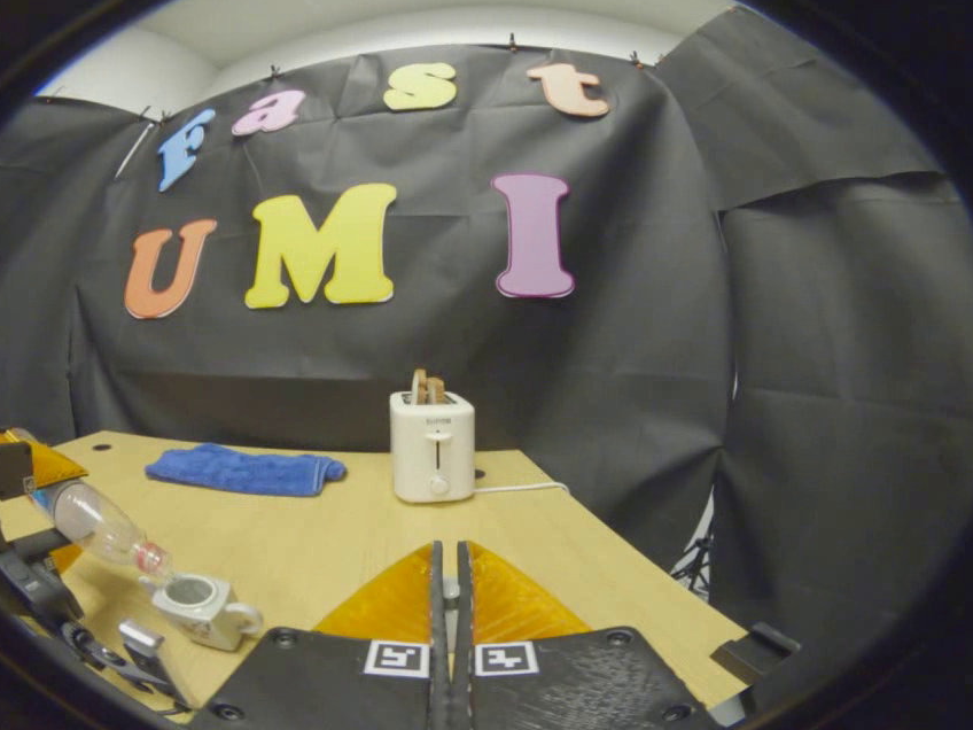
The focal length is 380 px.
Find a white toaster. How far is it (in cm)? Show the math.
Location: (433, 427)
Edge pixels: (390, 447), (473, 447)
Apparent size = 473 - 390 = 83 px
True size ≈ 12.0 cm
Distance from the camera = focal length × true size / apparent size = 380 × 12.0 / 83 = 54.9 cm
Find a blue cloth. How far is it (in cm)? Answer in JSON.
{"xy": [218, 467], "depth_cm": 57.8}
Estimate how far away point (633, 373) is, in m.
0.686
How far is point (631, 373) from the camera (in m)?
0.687
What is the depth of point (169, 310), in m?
0.708
